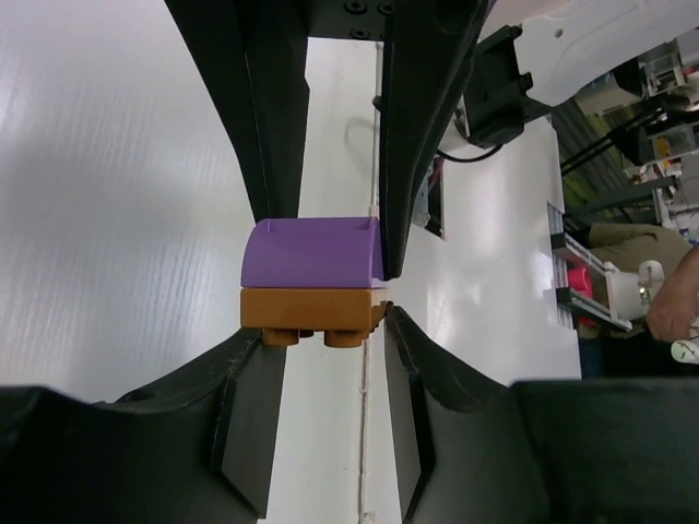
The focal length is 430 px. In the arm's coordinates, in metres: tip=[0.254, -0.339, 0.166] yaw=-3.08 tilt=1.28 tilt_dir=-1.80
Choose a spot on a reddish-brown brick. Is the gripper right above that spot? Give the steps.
Reddish-brown brick: at (312, 306)
Spot straight below the gripper: (160, 348)
Gap right in the picture ≈ -0.037 m (as if seen from straight overhead; perspective puts the point's pixel right of the landing spot)
Gap up in the picture ≈ -0.006 m (as if seen from straight overhead; perspective puts the point's pixel above the landing spot)
Picture right, in the arm's axes = (cos(yaw), sin(yaw)) = (cos(-3.08), sin(-3.08)) = (-0.998, -0.062)
Picture up, in the arm's axes = (-sin(yaw), cos(yaw)) = (0.062, -0.998)
Move = gap right × picture right + gap up × picture up = -0.037 × (-0.998, -0.062) + (-0.006) × (0.062, -0.998) = (0.037, 0.008) m
Goal = tip + move = (0.254, -0.339) + (0.037, 0.008) = (0.291, -0.331) m
Distance to move = √(0.037² + 0.008²) = 0.038 m
Lined up (within 0.02 m)? 0.038 ≥ 0.02, so no
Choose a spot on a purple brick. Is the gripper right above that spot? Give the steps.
Purple brick: at (312, 251)
Spot straight below the gripper: (160, 348)
Gap right in the picture ≈ -0.038 m (as if seen from straight overhead; perspective puts the point's pixel right of the landing spot)
Gap up in the picture ≈ 0.007 m
Picture right, in the arm's axes = (cos(yaw), sin(yaw)) = (cos(-3.08), sin(-3.08)) = (-0.998, -0.062)
Picture up, in the arm's axes = (-sin(yaw), cos(yaw)) = (0.062, -0.998)
Move = gap right × picture right + gap up × picture up = -0.038 × (-0.998, -0.062) + 0.007 × (0.062, -0.998) = (0.038, -0.005) m
Goal = tip + move = (0.254, -0.339) + (0.038, -0.005) = (0.292, -0.344) m
Distance to move = √(0.038² + (-0.005)²) = 0.038 m
Lined up (within 0.02 m)? 0.038 ≥ 0.02, so no
